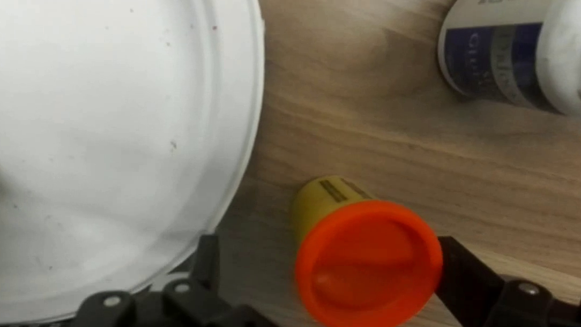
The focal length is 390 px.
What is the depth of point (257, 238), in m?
0.188
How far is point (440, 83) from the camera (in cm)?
16.8
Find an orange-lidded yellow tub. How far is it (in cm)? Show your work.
Location: (371, 265)
Opposite edges: (327, 326), (384, 201)
Span in pixels = sqrt((384 - 327)^2 + (326 - 201)^2) = 137 px
Actual span: about 4.9 cm
Depth = focal length * actual span / span in pixels = 390 * 4.9 / 137 = 13.9 cm
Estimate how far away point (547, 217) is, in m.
0.196
